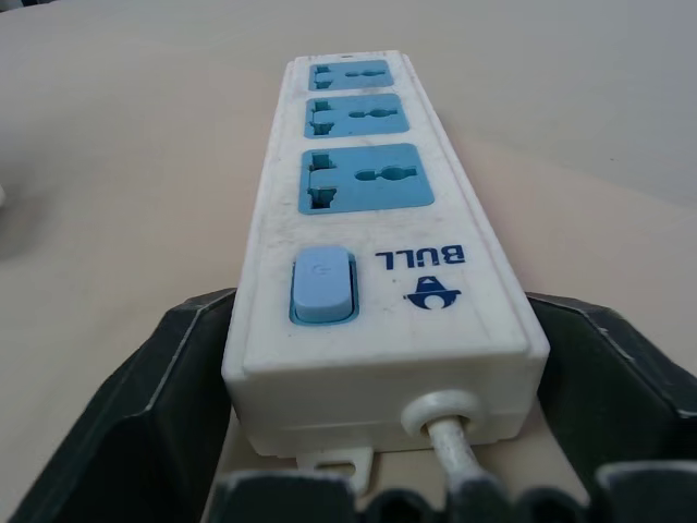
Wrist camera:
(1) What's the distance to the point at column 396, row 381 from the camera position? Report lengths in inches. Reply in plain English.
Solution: From the viewpoint of this photo, the point at column 396, row 381 is 2.8 inches away.
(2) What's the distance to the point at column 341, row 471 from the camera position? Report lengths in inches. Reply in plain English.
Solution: From the viewpoint of this photo, the point at column 341, row 471 is 3.3 inches away.
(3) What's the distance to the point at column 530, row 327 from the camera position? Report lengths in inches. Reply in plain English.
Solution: From the viewpoint of this photo, the point at column 530, row 327 is 2.8 inches away.
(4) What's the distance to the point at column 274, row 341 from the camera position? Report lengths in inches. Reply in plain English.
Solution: From the viewpoint of this photo, the point at column 274, row 341 is 2.8 inches away.
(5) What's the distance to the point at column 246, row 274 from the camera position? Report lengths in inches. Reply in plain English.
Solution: From the viewpoint of this photo, the point at column 246, row 274 is 3.4 inches away.
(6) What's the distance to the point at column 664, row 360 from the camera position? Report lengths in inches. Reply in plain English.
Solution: From the viewpoint of this photo, the point at column 664, row 360 is 2.5 inches away.
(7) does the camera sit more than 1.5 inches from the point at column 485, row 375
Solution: yes
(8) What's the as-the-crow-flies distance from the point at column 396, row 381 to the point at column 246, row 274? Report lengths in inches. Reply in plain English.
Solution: The actual distance between the point at column 396, row 381 and the point at column 246, row 274 is close to 1.4 inches.
